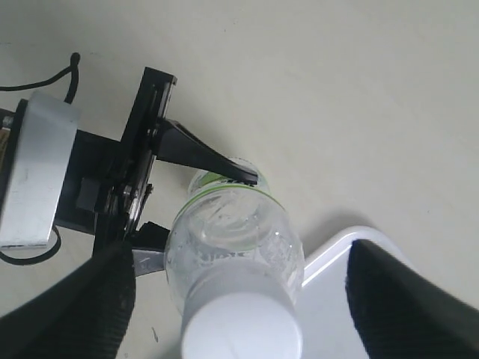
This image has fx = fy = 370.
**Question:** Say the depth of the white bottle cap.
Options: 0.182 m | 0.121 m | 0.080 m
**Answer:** 0.121 m

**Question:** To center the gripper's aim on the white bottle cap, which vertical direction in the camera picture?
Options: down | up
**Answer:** down

